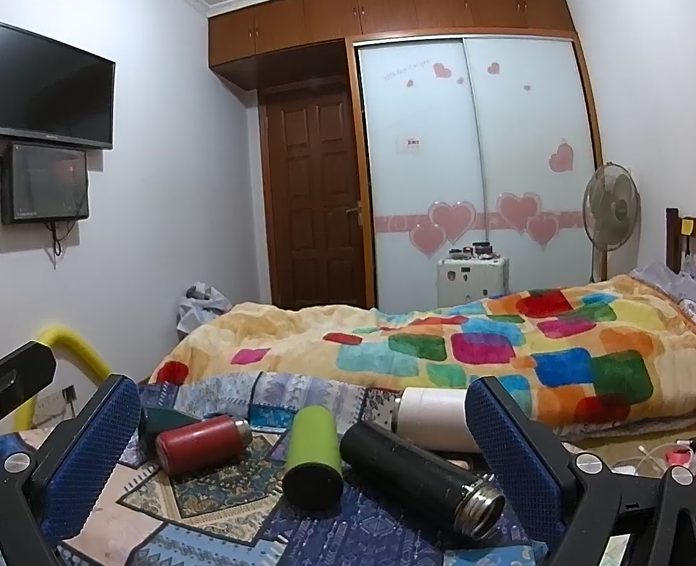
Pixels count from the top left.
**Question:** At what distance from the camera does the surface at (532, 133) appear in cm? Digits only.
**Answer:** 205

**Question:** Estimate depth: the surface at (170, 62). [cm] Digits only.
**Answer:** 189

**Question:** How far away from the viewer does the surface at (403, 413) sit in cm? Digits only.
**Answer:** 47

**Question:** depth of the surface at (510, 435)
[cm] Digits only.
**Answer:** 9

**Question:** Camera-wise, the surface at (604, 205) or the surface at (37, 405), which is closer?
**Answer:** surface at (37, 405)

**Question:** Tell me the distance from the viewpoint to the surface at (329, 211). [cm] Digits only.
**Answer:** 299

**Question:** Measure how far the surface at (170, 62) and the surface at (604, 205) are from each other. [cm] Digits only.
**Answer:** 251

